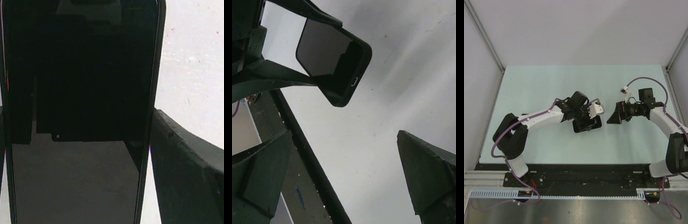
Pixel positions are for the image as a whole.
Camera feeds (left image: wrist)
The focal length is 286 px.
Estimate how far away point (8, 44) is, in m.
0.13
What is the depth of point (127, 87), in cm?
13.6
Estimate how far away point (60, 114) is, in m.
0.14
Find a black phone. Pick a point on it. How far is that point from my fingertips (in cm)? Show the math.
Where the fingertips would meet: at (81, 117), depth ≈ 14.9 cm
Black phone: at (79, 111), depth ≈ 13.9 cm
Forward = object depth - fingertip depth = 13.9 - 14.9 = -1.0 cm
Right of the fingertips ≈ -0.1 cm
Down from the fingertips ≈ -0.4 cm
Distance = sqrt(forward^2 + right^2 + down^2) = sqrt((-1.0)^2 + (-0.1)^2 + (-0.4)^2) = 1.1 cm
